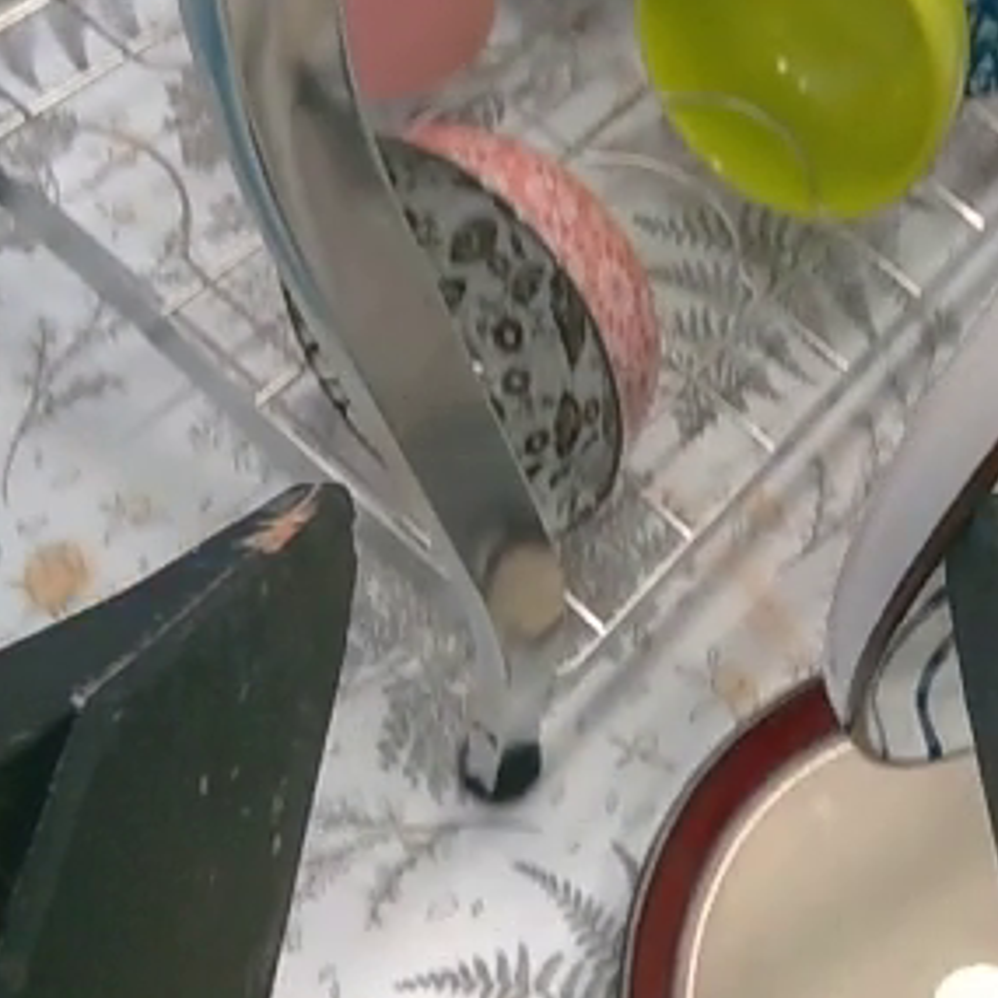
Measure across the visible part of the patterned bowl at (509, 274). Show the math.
Real span ~ 9.5 cm
Edges: (453, 160), (605, 495)
Span in pixels = sqrt((605 - 453)**2 + (495 - 160)**2) = 368 px
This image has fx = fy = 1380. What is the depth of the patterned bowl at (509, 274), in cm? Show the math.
Depth = focal length * real span / span in pixels = 1380 * 9.5 / 368 = 35.6 cm
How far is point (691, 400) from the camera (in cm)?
46.1
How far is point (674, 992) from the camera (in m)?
0.36
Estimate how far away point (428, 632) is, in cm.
41.1
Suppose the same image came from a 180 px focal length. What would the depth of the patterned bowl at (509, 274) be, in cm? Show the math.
Depth = focal length * real span / span in pixels = 180 * 9.5 / 368 = 4.6 cm
